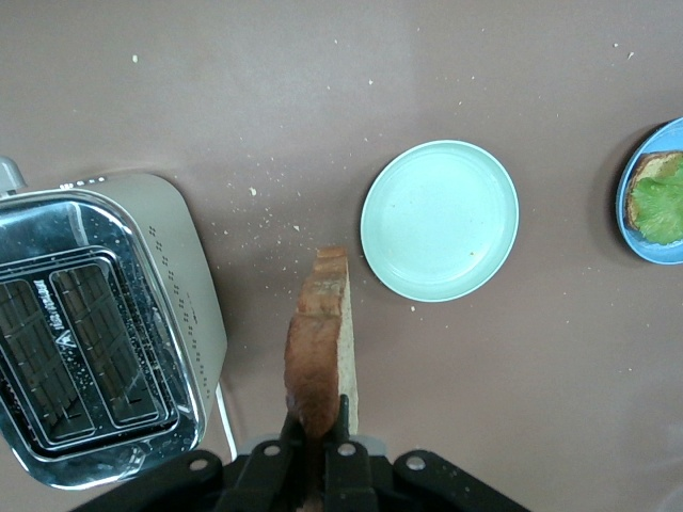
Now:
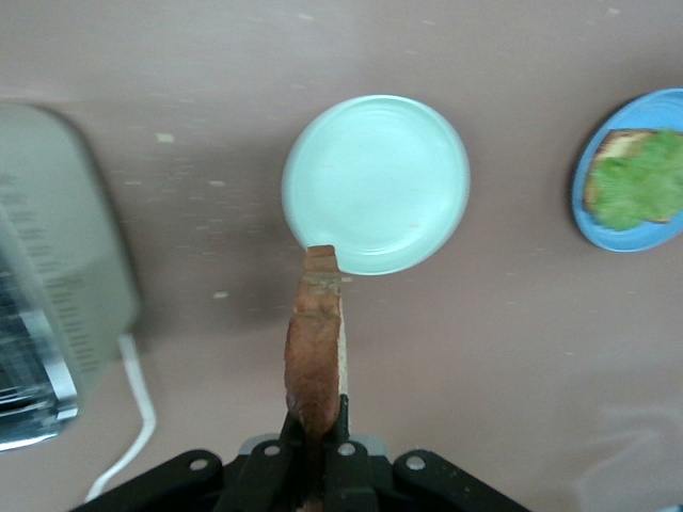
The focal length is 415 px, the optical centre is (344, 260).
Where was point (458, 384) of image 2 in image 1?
[524, 407]
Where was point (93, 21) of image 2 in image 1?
[198, 102]
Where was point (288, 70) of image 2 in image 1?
[357, 127]
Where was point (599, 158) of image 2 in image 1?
[636, 179]
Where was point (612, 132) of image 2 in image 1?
[644, 156]
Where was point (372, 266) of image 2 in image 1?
[438, 293]
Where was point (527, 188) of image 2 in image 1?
[572, 212]
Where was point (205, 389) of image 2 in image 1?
hidden
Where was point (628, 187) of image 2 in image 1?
[668, 203]
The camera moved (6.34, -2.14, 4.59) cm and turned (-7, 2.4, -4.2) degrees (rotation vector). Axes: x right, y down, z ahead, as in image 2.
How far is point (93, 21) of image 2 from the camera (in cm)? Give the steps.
Same point in image 1: (198, 102)
Lens distortion: small
Without the rotation = (198, 102) rotated by (7, -2.4, 4.2) degrees = (184, 26)
Shift in x = 184 - 93 = 91 px
Pixels from centre = 184 - 344 = -160 px
Depth = (focal length * move right - pixels from centre * move ahead) / shift = (415 * 6.34 - (-160) * 4.59) / 91 = (2631.1 - (-734.4)) / 91 = 3365.5 / 91 = 37.0 cm
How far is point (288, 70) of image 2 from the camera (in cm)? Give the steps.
Same point in image 1: (357, 127)
Lens distortion: small
Without the rotation = (357, 127) rotated by (7, -2.4, 4.2) degrees = (352, 69)
Shift in x = 352 - 288 = 64 px
Pixels from centre = 352 - 344 = 8 px
Depth = (focal length * move right - pixels from centre * move ahead) / shift = (415 * 6.34 - 8 * 4.59) / 64 = (2631.1 - 36.72) / 64 = 2594.38 / 64 = 40.5 cm
